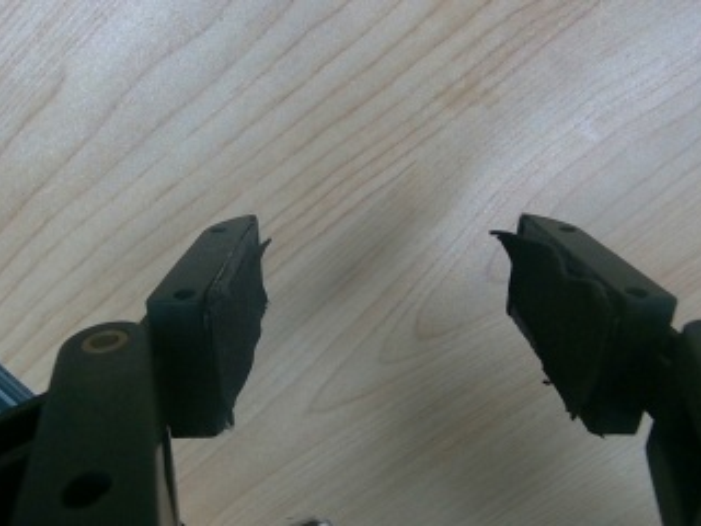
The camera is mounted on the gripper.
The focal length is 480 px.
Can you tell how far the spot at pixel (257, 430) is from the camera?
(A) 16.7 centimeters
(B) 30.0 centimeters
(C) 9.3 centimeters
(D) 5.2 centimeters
(A)
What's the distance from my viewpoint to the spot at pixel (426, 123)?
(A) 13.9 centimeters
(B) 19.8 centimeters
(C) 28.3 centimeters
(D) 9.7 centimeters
(A)
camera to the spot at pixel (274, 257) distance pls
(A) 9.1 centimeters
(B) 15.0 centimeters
(B)
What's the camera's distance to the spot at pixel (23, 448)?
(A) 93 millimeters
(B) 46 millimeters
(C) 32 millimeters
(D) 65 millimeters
(D)
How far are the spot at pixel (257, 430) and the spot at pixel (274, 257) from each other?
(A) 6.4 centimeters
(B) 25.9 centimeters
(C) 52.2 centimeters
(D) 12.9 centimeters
(A)
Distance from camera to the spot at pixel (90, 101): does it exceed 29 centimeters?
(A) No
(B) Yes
(A)
